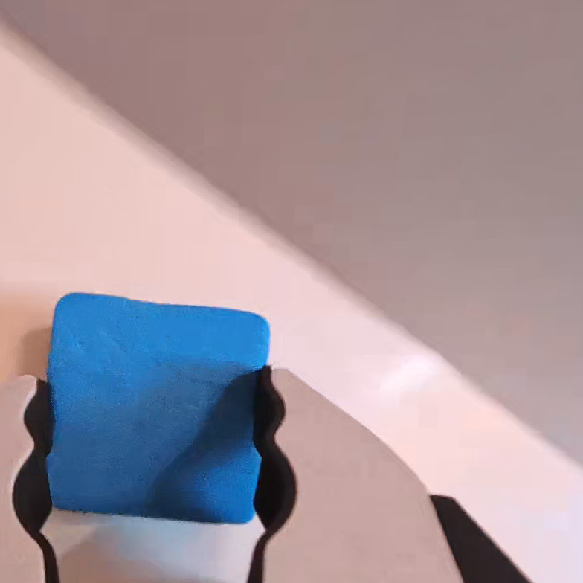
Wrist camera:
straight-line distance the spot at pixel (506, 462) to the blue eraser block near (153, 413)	9.8 centimeters.
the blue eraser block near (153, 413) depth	12.7 centimeters.
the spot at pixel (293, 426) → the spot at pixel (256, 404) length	2.1 centimeters.
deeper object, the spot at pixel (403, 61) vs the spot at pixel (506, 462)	The spot at pixel (403, 61).
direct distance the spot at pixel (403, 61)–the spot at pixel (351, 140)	2.9 centimeters.
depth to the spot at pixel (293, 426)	10.8 centimeters.
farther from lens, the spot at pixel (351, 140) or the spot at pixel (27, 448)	The spot at pixel (351, 140).
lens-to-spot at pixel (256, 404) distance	12.8 centimeters.
